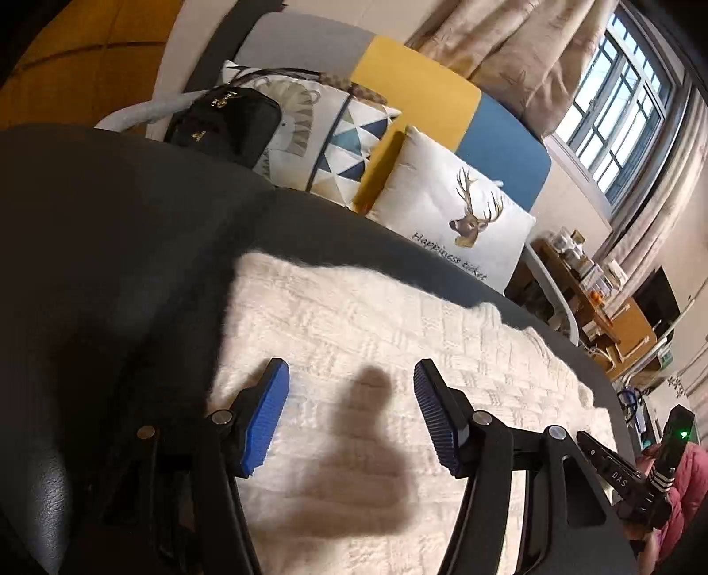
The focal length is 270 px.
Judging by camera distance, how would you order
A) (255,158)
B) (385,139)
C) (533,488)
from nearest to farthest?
1. (533,488)
2. (255,158)
3. (385,139)

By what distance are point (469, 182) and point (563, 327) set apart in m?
0.492

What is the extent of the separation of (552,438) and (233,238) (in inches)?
9.12

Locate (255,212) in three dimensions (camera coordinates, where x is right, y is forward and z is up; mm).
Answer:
(-86, 234, 79)

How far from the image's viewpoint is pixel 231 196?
0.777 feet

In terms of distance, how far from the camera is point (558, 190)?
3.288 feet

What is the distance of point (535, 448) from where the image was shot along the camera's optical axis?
0.216 feet

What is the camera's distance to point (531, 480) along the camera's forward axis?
60 millimetres

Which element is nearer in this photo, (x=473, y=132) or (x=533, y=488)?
(x=533, y=488)

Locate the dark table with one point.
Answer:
(110, 230)

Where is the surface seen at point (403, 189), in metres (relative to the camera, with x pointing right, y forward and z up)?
(0.145, 0.672, 0.286)

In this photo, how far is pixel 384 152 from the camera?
67.8cm

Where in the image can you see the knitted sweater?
(398, 335)

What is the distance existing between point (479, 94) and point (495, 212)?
0.420m

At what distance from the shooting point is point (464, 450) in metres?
0.072

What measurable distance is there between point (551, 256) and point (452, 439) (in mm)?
1441

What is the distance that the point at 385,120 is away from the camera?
0.590 meters

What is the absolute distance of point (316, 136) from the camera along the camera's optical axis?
574mm

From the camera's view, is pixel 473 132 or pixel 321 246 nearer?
pixel 321 246
